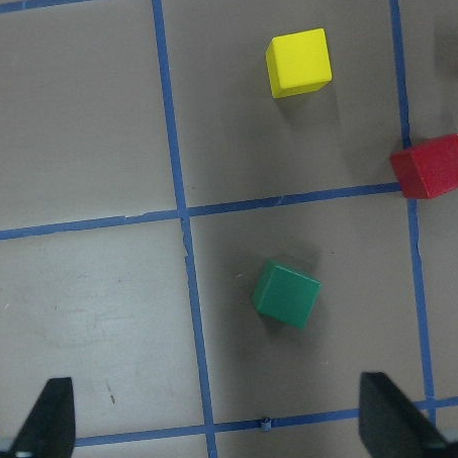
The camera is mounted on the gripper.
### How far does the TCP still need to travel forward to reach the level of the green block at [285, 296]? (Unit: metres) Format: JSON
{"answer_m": 0.288}

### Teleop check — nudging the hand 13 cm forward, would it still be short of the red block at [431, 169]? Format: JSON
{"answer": true}

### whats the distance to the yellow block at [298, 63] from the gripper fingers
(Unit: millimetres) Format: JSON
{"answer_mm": 361}

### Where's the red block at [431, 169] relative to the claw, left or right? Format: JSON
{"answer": "right"}

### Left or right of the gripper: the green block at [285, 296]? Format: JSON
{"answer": "right"}

